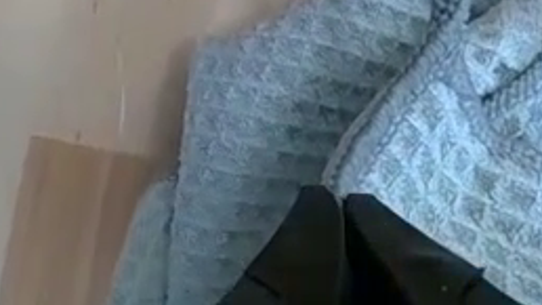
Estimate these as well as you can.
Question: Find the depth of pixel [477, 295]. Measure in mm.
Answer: about 72 mm

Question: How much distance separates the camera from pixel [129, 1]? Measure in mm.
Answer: about 195 mm

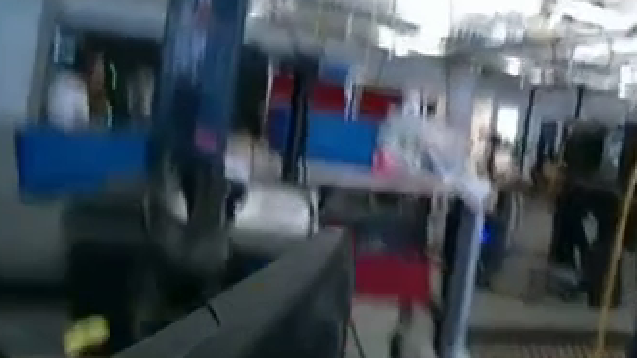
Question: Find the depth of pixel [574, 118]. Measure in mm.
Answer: about 4472 mm

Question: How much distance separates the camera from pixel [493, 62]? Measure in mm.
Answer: about 4564 mm

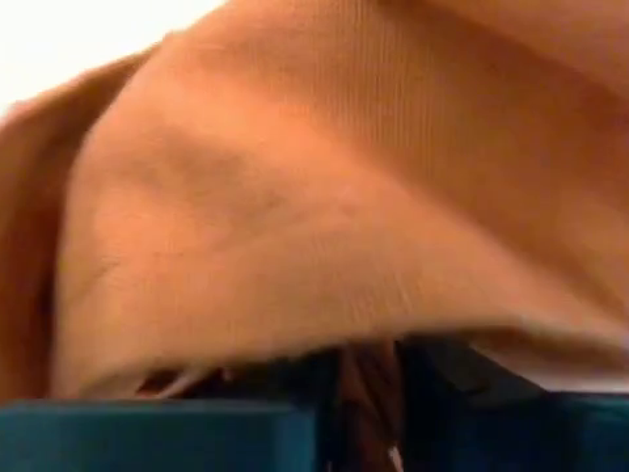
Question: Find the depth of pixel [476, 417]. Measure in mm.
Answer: about 54 mm

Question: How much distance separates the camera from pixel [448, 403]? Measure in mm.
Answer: about 61 mm

